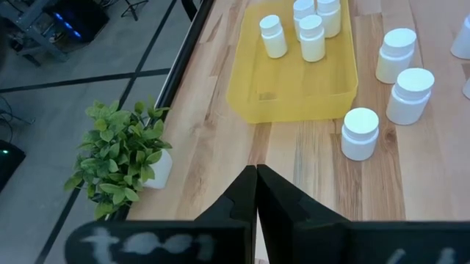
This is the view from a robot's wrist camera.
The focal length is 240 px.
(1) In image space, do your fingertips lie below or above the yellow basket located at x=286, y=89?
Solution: below
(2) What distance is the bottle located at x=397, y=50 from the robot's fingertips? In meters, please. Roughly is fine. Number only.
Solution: 0.31
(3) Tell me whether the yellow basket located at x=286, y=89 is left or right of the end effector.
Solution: right
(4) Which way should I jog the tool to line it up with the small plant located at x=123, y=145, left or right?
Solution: left
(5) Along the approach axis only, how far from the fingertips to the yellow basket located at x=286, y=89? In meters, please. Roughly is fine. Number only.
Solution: 0.33
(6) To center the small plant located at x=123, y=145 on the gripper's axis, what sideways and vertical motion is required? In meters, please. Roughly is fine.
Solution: 0.17 to the left, 0.07 down
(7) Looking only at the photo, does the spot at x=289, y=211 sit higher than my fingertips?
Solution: no
